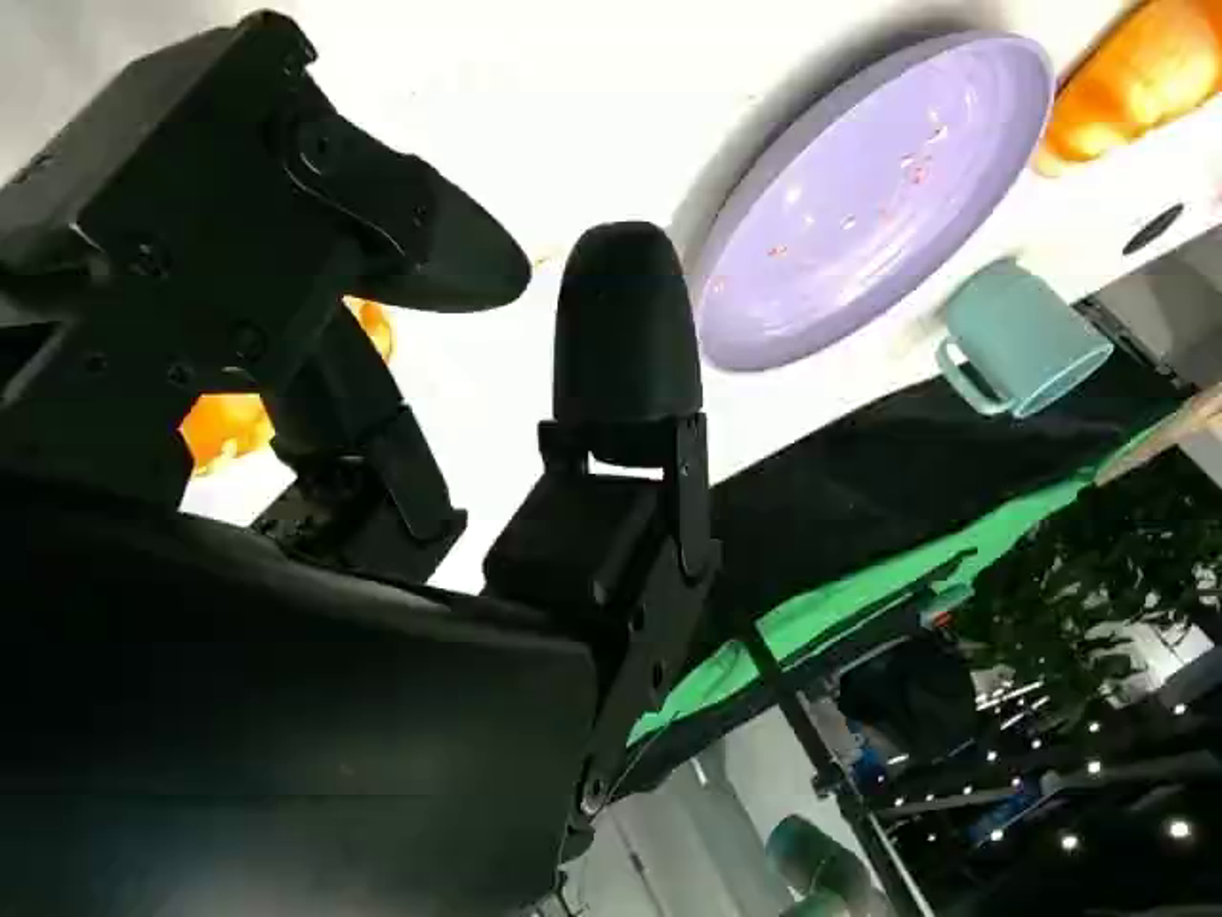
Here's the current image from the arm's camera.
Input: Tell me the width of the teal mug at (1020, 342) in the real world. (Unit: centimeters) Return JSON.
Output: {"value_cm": 11.5}
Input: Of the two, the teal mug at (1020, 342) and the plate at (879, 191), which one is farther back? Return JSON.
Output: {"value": "teal mug"}
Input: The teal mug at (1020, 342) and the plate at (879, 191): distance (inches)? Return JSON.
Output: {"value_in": 8.4}
